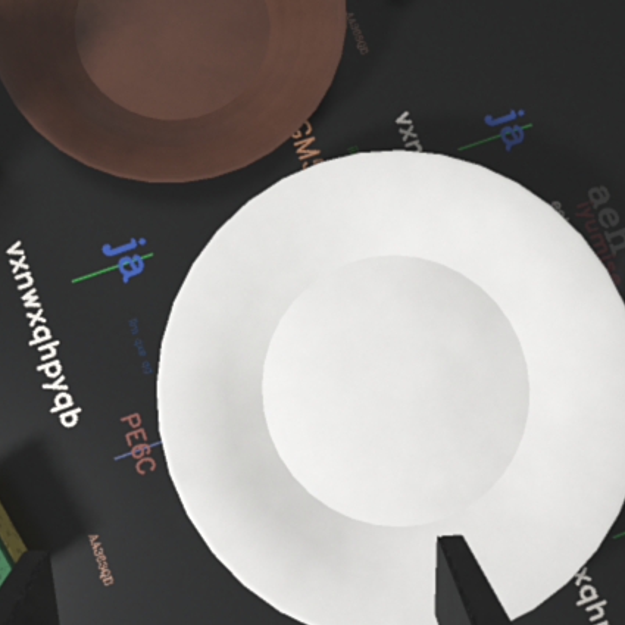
[INFO] viewer distance to the plate at (399, 393): 383 mm
[INFO] point (338, 340) observed depth: 383 mm
[INFO] 3D dist point (366, 486) to the plate at (399, 393): 53 mm
[INFO] range point (0, 141) to point (258, 624): 303 mm
[INFO] real distance point (512, 536) to point (466, 168): 200 mm
[INFO] point (322, 488) ↔ point (338, 340) distance: 81 mm
[INFO] point (366, 486) depth: 376 mm
[INFO] point (258, 624) z-depth: 367 mm
